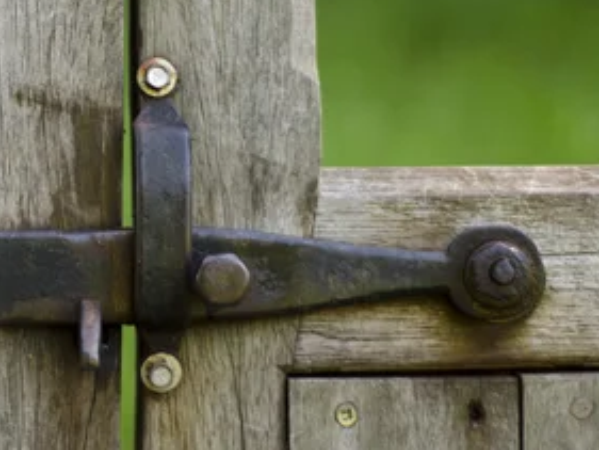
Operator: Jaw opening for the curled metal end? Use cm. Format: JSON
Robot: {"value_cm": 4}
